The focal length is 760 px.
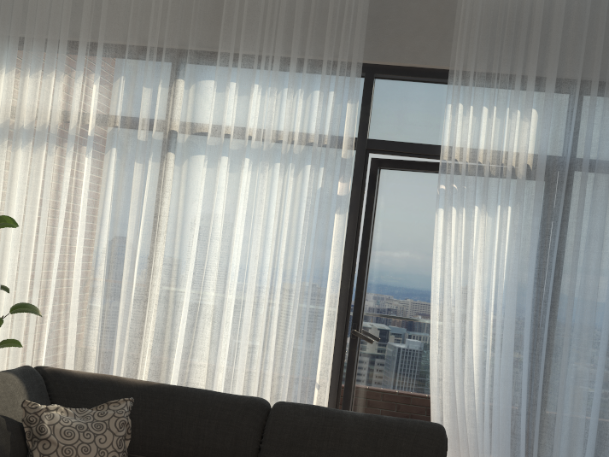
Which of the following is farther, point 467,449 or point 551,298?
point 551,298

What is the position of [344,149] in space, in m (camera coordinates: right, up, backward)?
(0.22, 0.44, -4.28)

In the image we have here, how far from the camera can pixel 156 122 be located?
444cm

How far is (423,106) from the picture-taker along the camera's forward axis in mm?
4546

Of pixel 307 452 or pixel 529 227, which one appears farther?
pixel 529 227

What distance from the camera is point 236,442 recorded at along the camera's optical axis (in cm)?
262

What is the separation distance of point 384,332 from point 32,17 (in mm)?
2855

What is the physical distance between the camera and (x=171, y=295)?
4383 millimetres

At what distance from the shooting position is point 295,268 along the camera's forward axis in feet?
14.5

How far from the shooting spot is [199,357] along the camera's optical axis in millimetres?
4443

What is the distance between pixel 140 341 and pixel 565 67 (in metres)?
2.82

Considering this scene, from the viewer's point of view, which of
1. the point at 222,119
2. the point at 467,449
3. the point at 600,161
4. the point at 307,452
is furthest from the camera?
the point at 222,119

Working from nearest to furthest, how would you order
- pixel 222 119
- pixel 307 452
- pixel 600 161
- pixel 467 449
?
pixel 307 452, pixel 467 449, pixel 600 161, pixel 222 119

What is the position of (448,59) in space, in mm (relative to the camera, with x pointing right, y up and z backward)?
(826, 967, -4410)

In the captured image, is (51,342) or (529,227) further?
(51,342)

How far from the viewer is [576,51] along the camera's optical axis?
4106 millimetres

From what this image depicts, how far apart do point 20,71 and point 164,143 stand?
38.8 inches

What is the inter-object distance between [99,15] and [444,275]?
258 cm

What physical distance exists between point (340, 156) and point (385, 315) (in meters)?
1.02

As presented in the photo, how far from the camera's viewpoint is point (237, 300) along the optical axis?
433 centimetres

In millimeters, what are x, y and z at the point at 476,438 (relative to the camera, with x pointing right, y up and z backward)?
(886, -1084, -3884)

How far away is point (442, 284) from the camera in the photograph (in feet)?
13.5

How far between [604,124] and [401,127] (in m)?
1.12
